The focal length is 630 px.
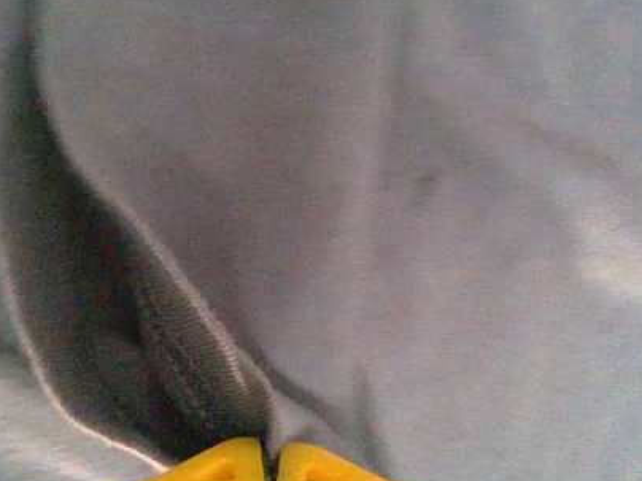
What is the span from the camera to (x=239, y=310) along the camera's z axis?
0.430ft

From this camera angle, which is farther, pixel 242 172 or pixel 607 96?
pixel 607 96

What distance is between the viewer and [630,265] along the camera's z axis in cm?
18.7

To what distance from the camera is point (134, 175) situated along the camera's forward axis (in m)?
0.112

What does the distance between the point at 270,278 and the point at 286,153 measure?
2.7 centimetres

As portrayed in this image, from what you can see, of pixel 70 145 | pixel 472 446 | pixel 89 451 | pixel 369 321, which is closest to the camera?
pixel 70 145

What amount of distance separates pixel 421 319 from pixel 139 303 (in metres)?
0.073

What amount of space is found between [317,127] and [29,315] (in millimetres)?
66

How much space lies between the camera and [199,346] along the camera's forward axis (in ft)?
0.363

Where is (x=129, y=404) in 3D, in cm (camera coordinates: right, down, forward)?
(-3.7, 3.1, 11.7)

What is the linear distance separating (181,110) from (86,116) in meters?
0.017

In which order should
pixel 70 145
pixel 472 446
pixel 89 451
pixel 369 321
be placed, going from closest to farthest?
pixel 70 145, pixel 89 451, pixel 369 321, pixel 472 446

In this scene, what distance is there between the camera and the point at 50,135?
0.102 m

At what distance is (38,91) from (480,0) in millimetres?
93

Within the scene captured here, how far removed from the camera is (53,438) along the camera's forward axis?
4.75 inches

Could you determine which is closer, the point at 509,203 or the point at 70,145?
the point at 70,145

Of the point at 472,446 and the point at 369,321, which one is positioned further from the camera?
the point at 472,446

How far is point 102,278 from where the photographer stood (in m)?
0.111

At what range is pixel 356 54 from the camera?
0.420 ft

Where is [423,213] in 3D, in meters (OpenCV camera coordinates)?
(0.023, -0.006, 0.147)

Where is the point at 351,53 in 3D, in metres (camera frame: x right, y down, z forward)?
(0.006, -0.038, 0.127)

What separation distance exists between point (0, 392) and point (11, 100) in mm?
55

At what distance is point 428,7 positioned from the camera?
0.435 ft
